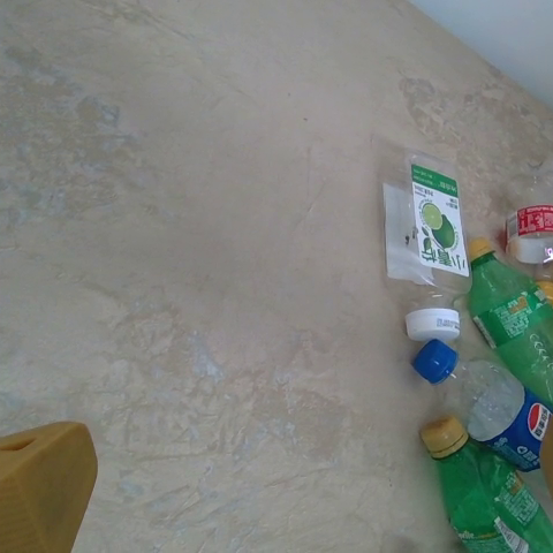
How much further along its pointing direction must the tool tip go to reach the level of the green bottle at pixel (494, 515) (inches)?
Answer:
5.2 in
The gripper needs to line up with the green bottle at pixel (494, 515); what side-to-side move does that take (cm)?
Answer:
Right 12.4 cm
